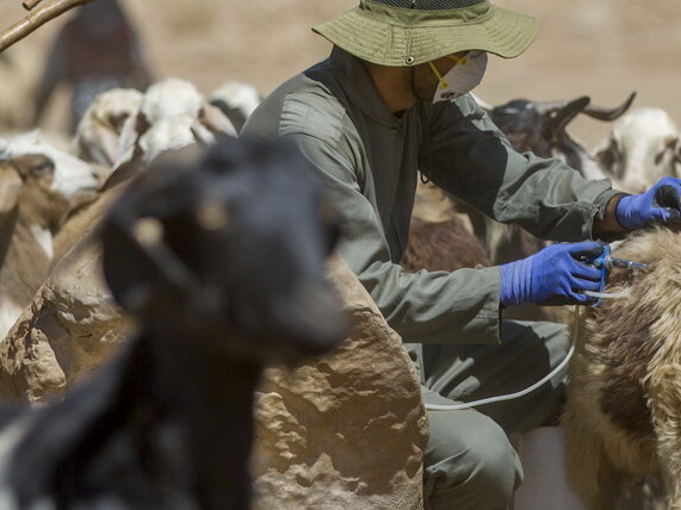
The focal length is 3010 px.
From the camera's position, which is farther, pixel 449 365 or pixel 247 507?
pixel 449 365

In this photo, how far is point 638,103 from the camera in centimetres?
3241

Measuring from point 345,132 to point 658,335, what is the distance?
112 cm

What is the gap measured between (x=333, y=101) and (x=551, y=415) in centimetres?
165

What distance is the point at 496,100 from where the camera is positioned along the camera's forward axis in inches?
1237

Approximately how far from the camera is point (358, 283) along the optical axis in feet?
26.7

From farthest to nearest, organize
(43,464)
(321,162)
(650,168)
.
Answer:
(650,168)
(321,162)
(43,464)

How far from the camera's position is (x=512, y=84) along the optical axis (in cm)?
3441

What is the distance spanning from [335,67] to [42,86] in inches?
711

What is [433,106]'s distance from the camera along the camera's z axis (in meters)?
9.83

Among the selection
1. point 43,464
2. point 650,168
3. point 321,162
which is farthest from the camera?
point 650,168

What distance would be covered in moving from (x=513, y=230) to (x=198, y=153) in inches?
341

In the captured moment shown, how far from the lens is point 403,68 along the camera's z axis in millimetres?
8945

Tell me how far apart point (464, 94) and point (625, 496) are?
2.74m

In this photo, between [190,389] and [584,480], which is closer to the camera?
[190,389]

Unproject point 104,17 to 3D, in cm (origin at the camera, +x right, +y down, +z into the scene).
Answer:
(-201, -203, 2561)

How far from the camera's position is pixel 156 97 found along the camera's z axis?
53.4 ft

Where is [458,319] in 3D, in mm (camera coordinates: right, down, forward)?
(337, 185, 8590)

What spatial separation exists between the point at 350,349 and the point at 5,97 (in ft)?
61.7

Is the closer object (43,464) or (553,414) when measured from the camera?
(43,464)

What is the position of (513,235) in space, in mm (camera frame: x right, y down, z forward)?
(767, -87, 13351)

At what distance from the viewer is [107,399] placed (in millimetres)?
4383

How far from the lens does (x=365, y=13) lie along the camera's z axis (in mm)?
8942
